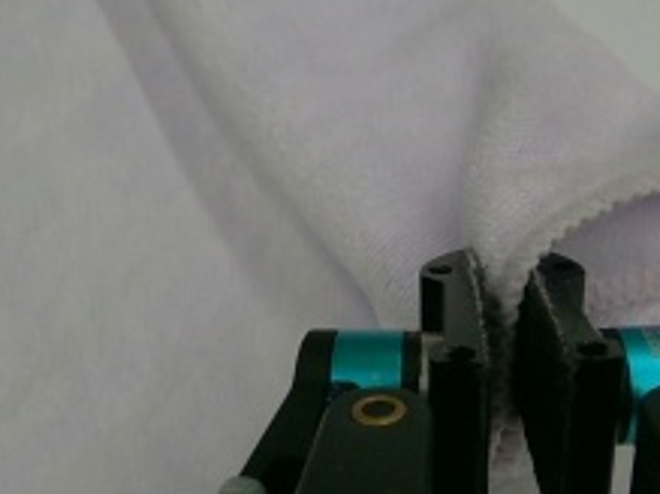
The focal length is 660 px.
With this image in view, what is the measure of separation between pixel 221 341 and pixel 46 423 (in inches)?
1.77

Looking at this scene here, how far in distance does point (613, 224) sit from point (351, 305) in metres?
0.055

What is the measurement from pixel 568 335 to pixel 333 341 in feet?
0.102

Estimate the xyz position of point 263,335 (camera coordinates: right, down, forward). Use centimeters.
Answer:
(-1.4, 2.0, 15.1)

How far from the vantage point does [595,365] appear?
0.241 feet

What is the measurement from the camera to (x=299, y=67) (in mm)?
188

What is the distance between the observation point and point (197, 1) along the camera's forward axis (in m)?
0.217

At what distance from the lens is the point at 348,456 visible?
0.064m

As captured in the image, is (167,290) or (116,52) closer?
(167,290)

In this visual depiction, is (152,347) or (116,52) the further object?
(116,52)

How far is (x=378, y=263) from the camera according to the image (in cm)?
13.6

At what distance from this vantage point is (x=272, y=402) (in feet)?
0.464

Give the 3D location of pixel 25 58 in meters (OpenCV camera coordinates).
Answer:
(-0.101, -0.063, 0.242)

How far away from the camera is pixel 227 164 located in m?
0.183

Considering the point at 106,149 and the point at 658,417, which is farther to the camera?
the point at 106,149

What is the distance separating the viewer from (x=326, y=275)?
14.9 cm

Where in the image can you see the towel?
(393, 88)

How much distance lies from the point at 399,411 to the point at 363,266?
69 millimetres
